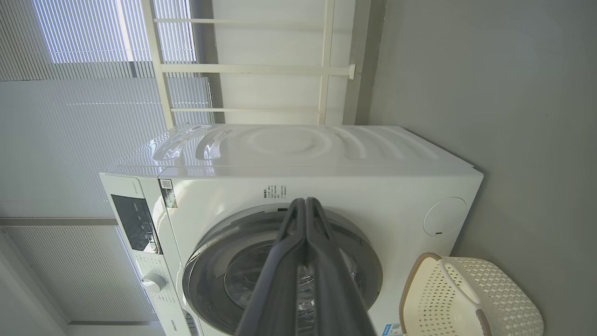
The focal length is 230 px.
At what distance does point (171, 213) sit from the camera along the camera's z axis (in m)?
0.40

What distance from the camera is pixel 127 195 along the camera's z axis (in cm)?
38.3

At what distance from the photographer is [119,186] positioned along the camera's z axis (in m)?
0.38
